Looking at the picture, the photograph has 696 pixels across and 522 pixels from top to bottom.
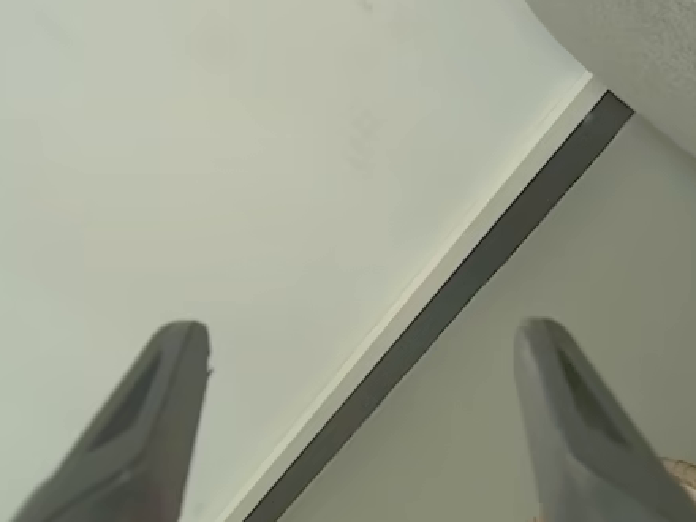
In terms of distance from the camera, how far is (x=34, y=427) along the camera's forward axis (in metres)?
0.818

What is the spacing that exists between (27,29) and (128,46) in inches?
2.95

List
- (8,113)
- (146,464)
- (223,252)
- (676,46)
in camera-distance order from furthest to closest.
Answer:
(223,252)
(8,113)
(676,46)
(146,464)

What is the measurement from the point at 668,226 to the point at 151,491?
25.20 inches

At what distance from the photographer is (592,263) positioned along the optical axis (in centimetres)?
70.5

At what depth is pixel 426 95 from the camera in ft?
2.259

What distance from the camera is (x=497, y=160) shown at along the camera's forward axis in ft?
2.408

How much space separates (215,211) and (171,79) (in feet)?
0.415

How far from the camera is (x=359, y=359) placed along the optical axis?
826 millimetres

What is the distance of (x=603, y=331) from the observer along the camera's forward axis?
659 mm

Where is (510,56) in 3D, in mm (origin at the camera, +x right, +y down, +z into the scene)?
(143, -180, 680)

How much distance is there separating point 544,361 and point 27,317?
2.392 feet

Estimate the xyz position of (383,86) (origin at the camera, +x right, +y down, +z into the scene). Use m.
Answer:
(0.031, -0.152, 0.678)

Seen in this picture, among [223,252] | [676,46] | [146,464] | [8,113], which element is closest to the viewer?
[146,464]

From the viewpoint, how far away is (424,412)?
815mm

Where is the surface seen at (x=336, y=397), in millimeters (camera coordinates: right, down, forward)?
(-14, 153, 845)

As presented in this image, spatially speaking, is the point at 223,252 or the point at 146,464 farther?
the point at 223,252

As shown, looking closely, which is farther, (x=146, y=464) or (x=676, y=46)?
(x=676, y=46)

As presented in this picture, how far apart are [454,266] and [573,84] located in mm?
207

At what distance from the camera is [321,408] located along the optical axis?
0.853 meters

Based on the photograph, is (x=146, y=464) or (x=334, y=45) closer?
(x=146, y=464)

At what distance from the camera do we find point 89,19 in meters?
0.613

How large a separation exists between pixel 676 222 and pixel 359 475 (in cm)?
44.6
